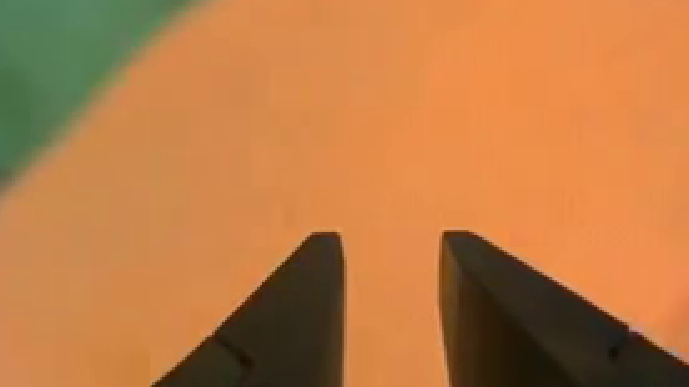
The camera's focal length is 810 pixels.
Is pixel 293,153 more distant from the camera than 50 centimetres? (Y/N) N
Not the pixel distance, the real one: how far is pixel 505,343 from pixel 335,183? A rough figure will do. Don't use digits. thirteen centimetres
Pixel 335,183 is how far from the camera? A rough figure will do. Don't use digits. twenty-one centimetres
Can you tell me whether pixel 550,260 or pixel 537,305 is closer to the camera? pixel 537,305
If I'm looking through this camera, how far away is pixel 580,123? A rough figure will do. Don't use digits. twenty-one centimetres
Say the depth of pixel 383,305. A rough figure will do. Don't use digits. twenty-one centimetres
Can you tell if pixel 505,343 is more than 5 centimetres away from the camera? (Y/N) Y
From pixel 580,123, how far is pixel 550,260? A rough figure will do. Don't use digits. four centimetres
